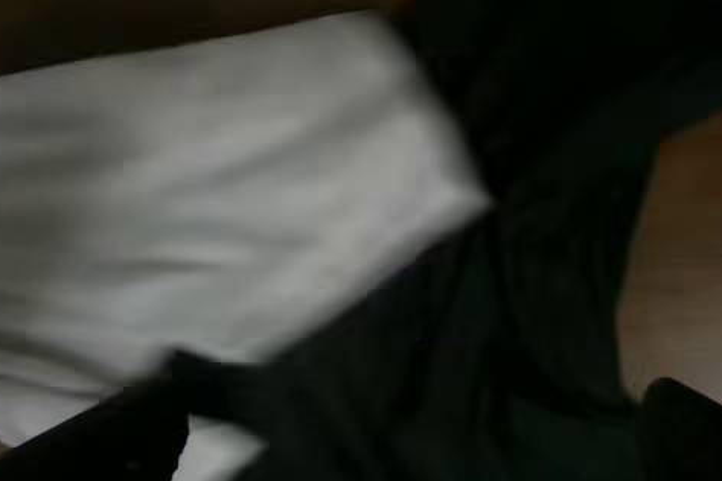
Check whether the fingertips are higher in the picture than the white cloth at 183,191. No
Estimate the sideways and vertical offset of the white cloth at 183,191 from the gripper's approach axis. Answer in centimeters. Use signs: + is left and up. 15.1, -4.5
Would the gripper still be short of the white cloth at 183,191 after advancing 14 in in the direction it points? No
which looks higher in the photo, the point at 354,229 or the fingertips The point at 354,229
